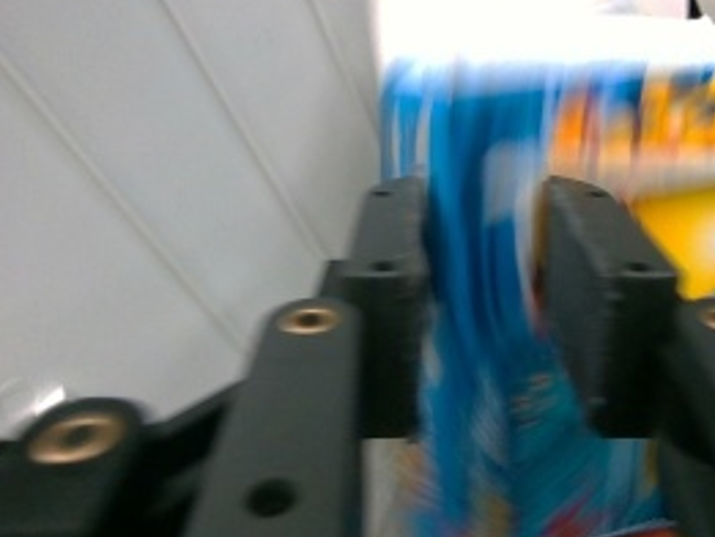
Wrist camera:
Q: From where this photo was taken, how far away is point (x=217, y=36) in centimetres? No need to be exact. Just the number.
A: 14
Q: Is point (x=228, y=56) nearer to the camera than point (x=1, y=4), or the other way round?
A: point (x=1, y=4)
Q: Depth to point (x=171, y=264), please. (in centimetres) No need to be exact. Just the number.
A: 15
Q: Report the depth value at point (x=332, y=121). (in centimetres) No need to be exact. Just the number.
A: 16
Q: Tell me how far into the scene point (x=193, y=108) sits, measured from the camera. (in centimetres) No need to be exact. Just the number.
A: 14
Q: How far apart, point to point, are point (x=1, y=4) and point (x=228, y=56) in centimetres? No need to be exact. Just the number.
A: 4
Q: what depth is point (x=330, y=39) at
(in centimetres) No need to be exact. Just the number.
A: 16
